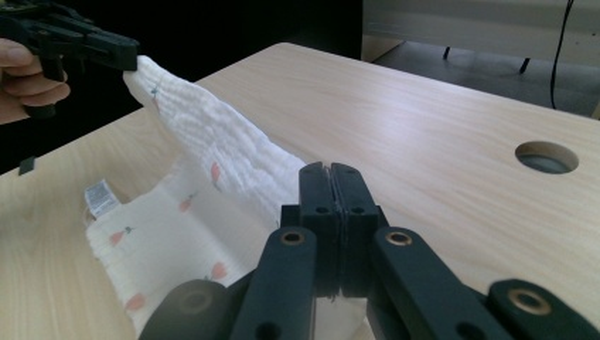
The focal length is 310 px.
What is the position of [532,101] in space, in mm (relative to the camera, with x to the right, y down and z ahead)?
(1028, -301, 1344)

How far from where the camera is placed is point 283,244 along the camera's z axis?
0.07 metres

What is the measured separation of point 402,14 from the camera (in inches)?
56.74

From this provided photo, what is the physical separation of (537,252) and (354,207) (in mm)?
225

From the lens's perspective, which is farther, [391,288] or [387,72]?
[387,72]

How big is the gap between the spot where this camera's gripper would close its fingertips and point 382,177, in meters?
0.22

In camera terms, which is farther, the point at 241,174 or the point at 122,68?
the point at 122,68

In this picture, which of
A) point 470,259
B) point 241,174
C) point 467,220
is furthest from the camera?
point 467,220

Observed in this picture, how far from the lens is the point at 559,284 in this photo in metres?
0.21

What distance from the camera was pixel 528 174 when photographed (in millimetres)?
283

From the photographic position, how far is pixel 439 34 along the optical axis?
4.497ft

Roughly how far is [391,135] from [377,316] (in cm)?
31.6

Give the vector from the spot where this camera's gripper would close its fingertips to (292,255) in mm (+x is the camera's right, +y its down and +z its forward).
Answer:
(-10, 11, -48)

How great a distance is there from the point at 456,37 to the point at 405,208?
1.34 metres

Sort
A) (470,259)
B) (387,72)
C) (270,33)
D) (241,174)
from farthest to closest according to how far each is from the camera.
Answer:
(270,33)
(387,72)
(470,259)
(241,174)

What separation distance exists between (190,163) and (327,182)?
0.33 metres

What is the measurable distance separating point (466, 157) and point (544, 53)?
117.1 cm

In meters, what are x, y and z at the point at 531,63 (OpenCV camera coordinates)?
(1.189, -0.546, 1.565)

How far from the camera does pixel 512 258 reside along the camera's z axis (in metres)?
0.23

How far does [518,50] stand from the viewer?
118.2 cm

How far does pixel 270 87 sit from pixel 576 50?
1.19 meters

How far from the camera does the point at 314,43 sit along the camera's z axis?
1.22 metres

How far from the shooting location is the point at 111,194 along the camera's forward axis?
0.39 metres

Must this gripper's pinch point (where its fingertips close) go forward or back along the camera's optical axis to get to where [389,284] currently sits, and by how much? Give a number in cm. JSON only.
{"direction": "back", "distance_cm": 5.1}

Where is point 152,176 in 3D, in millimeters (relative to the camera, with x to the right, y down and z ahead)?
(-191, 9, 398)

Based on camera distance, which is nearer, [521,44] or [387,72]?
[387,72]

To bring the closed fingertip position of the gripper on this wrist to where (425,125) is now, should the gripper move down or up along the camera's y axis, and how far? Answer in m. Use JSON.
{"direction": "up", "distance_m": 0.059}
